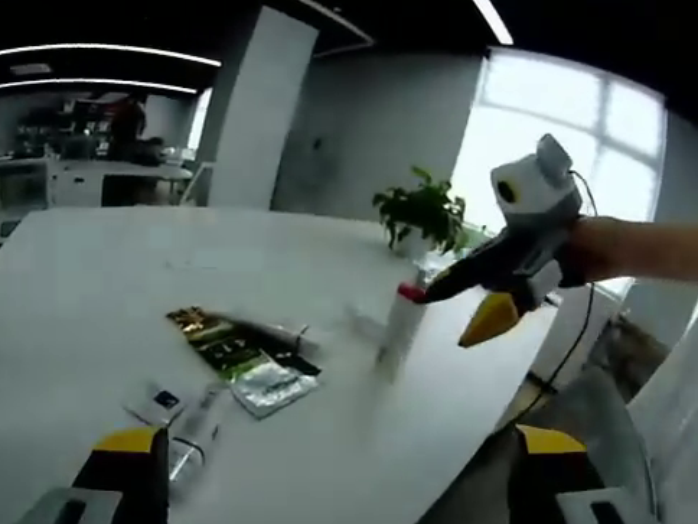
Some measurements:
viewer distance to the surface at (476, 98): 2365 millimetres
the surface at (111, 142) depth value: 2822 millimetres
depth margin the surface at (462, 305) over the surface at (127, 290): 399 millimetres
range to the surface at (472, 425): 340 millimetres
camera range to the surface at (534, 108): 2055 millimetres
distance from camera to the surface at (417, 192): 1127 millimetres
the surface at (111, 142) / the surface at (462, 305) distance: 4255 millimetres
